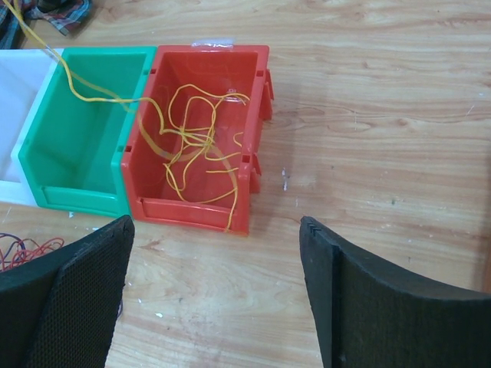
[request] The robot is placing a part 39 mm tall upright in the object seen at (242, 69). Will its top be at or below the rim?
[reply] yes
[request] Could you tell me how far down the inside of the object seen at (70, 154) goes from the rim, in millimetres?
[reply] 77
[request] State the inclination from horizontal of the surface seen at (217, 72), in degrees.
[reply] 84
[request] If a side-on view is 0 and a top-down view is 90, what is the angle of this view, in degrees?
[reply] 67
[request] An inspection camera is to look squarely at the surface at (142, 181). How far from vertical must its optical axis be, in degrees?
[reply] 89
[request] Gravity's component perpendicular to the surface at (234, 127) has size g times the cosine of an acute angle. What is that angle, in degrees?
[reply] 1
